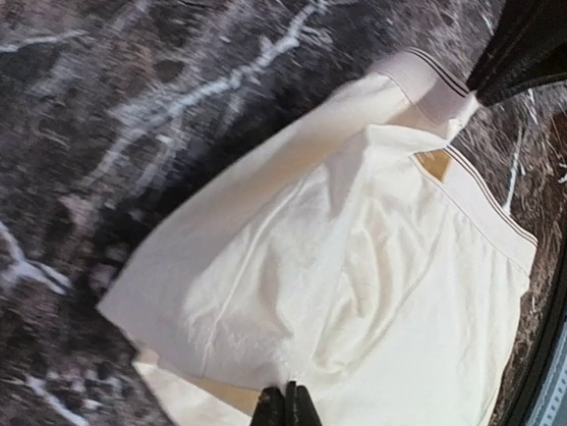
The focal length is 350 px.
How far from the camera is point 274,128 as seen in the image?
0.185m

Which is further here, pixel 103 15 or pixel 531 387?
pixel 531 387

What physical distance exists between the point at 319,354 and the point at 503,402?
8.29 inches

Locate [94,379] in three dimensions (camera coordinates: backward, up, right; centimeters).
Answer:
(-13.7, -8.0, -9.0)

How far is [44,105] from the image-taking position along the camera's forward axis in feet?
0.466

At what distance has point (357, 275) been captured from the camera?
0.185 metres

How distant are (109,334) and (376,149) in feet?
0.476

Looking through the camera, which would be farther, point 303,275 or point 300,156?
point 300,156

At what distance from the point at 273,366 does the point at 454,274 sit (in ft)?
0.549

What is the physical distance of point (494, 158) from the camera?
253 mm

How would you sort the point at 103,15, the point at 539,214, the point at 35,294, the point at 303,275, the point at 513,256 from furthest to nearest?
the point at 539,214 → the point at 513,256 → the point at 103,15 → the point at 35,294 → the point at 303,275

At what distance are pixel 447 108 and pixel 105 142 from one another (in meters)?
0.169

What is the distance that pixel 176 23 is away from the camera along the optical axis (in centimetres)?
17.1

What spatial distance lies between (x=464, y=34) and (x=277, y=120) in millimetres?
220

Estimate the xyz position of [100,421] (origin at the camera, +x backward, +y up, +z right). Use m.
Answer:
(-0.135, -0.103, -0.090)

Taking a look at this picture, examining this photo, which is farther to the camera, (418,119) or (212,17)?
(212,17)

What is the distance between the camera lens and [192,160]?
0.549ft

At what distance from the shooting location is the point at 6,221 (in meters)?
0.130

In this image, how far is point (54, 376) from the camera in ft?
0.427

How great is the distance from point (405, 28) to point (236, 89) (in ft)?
0.500

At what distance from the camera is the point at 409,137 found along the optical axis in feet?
0.467

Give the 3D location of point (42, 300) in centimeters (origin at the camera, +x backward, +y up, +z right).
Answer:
(-13.3, -4.1, -11.3)

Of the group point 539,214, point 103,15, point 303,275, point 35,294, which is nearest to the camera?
point 303,275
